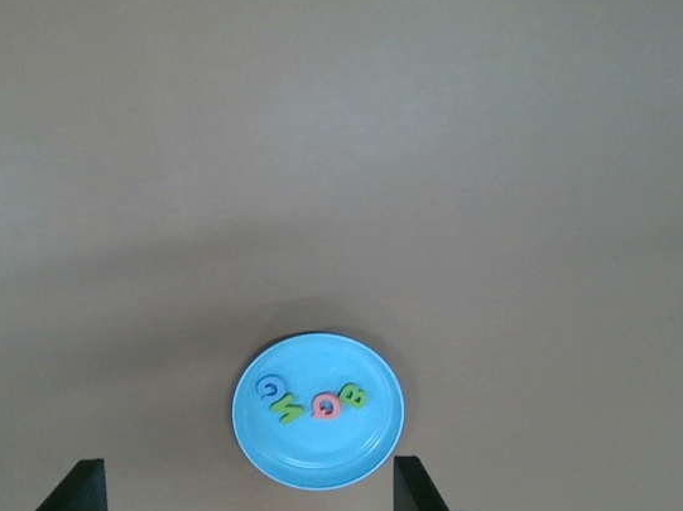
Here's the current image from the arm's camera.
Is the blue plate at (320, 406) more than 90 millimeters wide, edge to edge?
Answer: yes
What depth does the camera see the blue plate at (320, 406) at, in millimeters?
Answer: 578 millimeters
